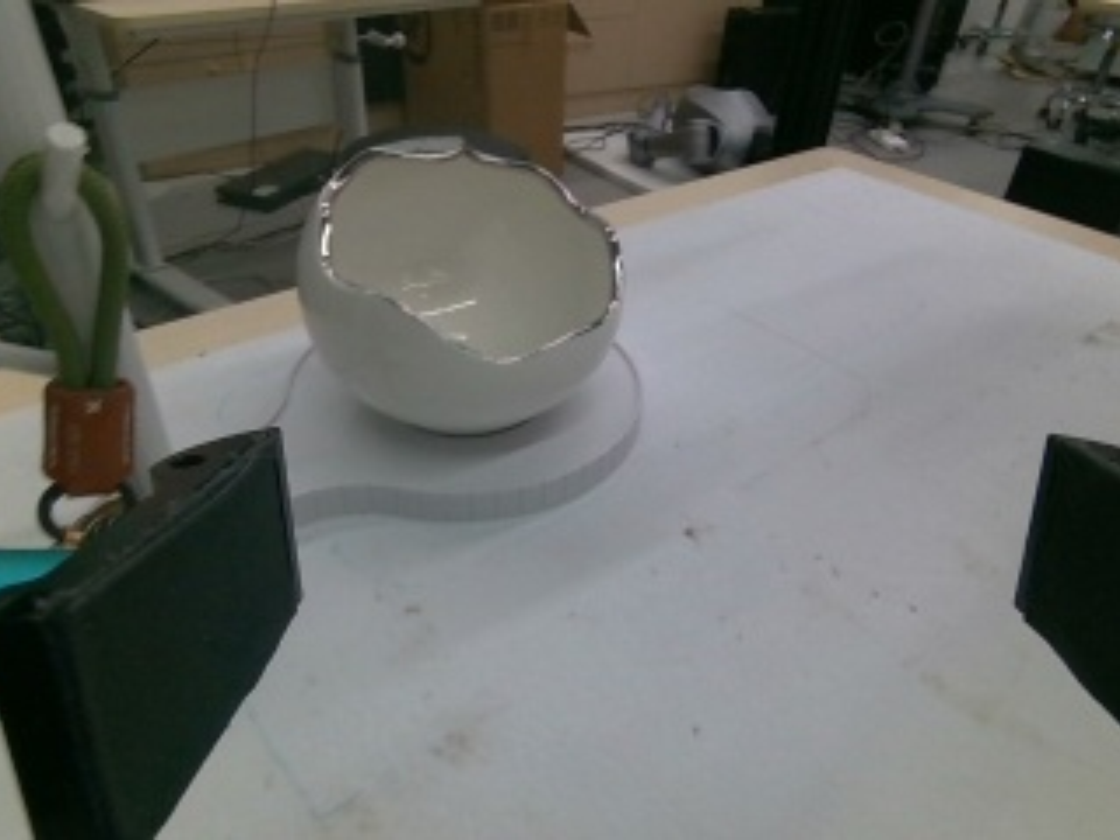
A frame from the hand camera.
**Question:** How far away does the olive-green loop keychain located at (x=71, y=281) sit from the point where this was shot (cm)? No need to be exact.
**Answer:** Seen from the camera, the olive-green loop keychain located at (x=71, y=281) lies at a depth of 21 cm.

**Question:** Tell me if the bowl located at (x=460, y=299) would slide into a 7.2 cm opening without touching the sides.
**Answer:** No

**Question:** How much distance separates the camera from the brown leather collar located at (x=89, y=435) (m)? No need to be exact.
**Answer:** The estimated depth of the brown leather collar located at (x=89, y=435) from the camera is 0.22 m.

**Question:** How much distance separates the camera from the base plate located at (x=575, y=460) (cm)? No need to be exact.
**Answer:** Along the camera's viewing axis, the base plate located at (x=575, y=460) is 33 cm out.

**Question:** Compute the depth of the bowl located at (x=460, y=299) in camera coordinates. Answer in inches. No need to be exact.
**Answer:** In camera coordinates, the bowl located at (x=460, y=299) has a depth of 14 in.

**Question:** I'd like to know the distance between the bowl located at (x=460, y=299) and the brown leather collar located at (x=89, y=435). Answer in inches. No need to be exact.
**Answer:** The distance of the bowl located at (x=460, y=299) from the brown leather collar located at (x=89, y=435) is about 7 in.

